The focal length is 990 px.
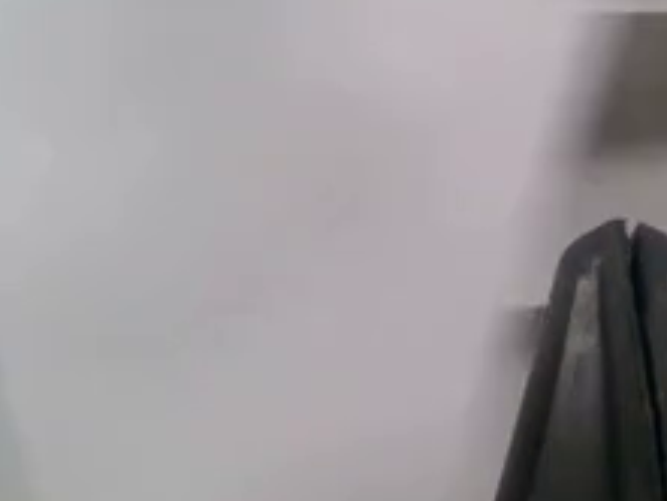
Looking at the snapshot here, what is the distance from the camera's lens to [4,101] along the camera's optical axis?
0.815 ft

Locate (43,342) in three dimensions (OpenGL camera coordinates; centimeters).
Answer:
(-7.7, -2.6, -29.1)

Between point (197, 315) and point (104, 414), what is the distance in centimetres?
4.3

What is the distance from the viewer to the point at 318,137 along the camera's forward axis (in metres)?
0.28

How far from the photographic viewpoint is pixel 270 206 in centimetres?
28.9

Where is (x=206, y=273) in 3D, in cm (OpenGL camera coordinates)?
(-3.4, -0.7, -29.5)

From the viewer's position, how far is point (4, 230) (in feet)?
0.88

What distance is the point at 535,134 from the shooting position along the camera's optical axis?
30.5cm

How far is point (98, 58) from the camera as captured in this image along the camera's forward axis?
249 millimetres

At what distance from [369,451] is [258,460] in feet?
0.14

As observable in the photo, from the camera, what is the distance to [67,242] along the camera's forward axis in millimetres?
276

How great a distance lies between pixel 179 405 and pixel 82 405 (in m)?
0.03

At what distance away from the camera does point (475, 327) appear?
1.137 ft

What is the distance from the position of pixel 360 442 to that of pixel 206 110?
0.15 metres

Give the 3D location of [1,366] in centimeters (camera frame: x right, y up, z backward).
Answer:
(-8.7, -3.2, -29.0)

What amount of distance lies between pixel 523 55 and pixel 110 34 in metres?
0.11

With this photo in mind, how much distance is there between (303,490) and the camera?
1.199 ft
